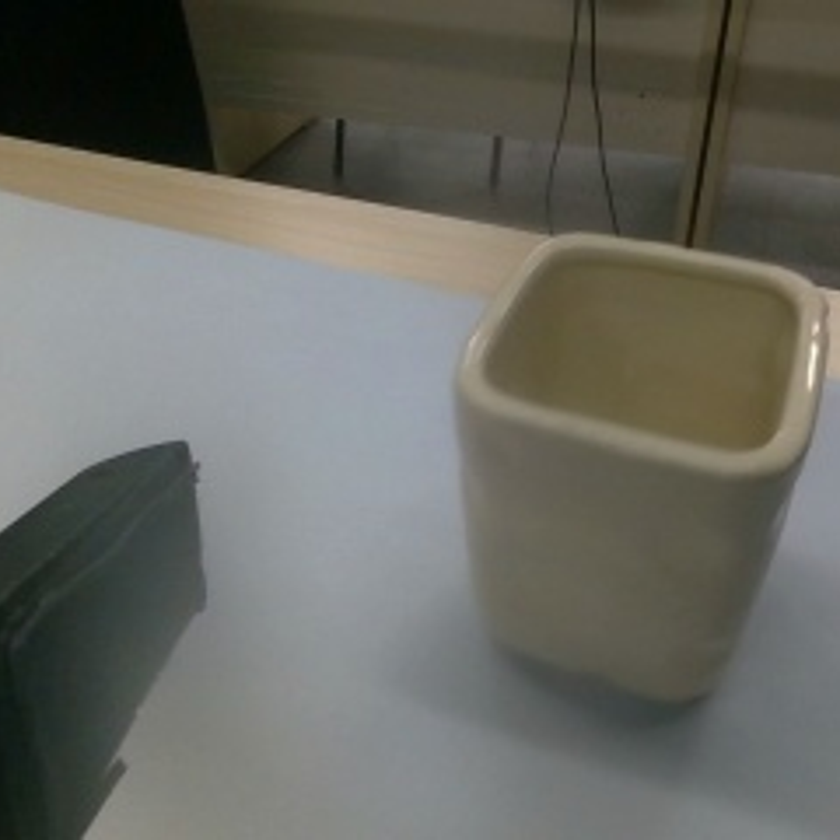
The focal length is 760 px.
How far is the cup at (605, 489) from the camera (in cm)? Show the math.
True size ≈ 12.7 cm
Edge pixels: (547, 664), (685, 252)
Size in pixels = √((685 − 547)² + (664 − 252)²) = 434 px
Depth = focal length × true size / size in pixels = 760 × 12.7 / 434 = 22.2 cm
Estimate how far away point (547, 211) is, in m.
1.742
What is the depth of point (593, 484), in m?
0.171
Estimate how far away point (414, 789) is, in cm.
21.3
